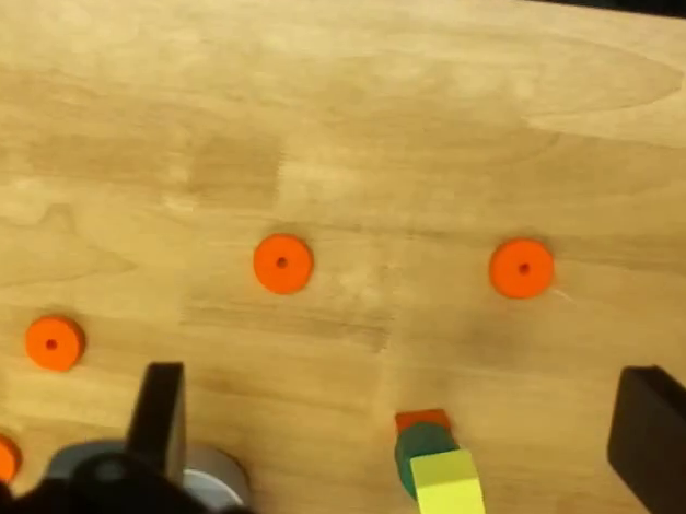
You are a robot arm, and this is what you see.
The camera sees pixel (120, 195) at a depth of 0.494 m.
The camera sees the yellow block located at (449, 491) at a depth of 0.439 m.
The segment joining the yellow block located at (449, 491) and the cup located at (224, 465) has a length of 0.148 m.
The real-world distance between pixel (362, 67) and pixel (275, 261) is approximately 0.128 m.
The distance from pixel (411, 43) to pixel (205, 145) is 0.137 m.
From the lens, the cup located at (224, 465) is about 0.504 m away.
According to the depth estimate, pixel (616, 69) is 0.499 m from the camera.
